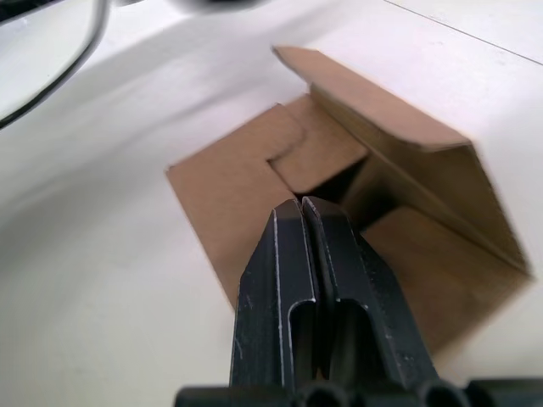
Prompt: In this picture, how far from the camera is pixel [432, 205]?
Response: Approximately 3.8 inches

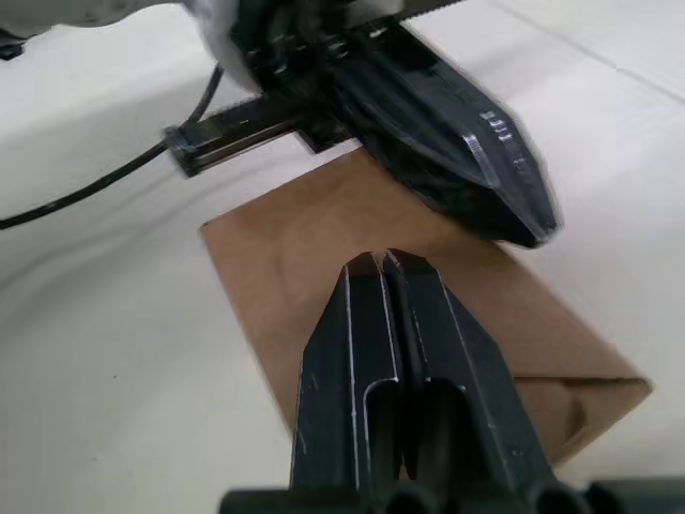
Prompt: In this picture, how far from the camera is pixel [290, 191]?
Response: Approximately 5.2 inches

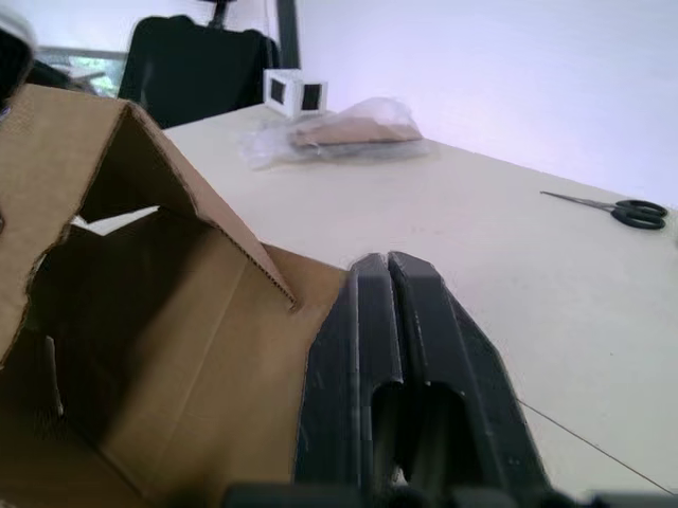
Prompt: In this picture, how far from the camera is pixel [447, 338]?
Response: Approximately 2.6 inches

